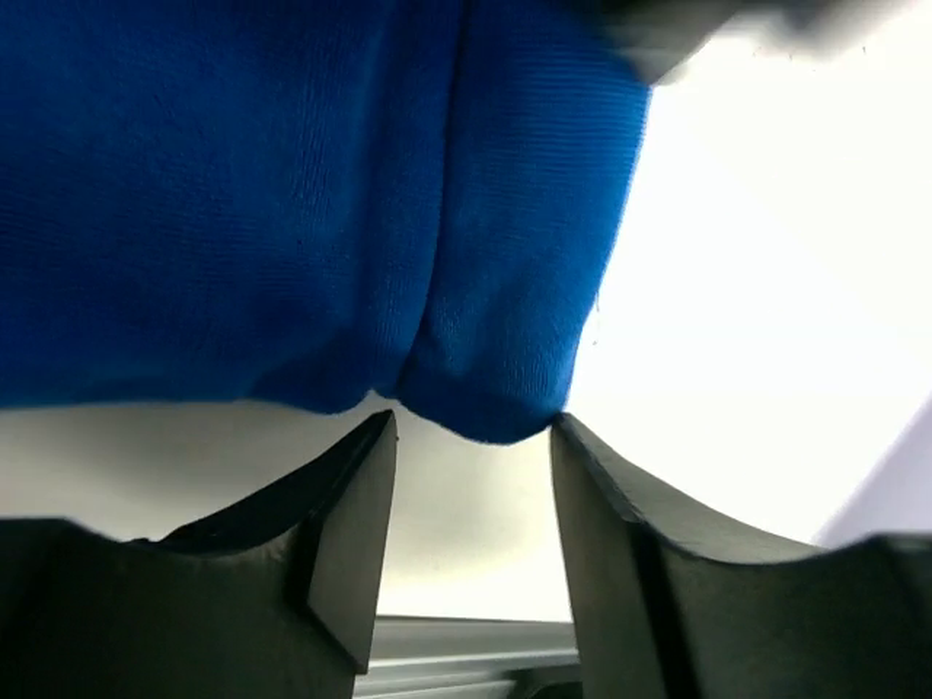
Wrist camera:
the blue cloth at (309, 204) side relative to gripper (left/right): left
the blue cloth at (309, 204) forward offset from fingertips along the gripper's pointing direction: 17 millimeters
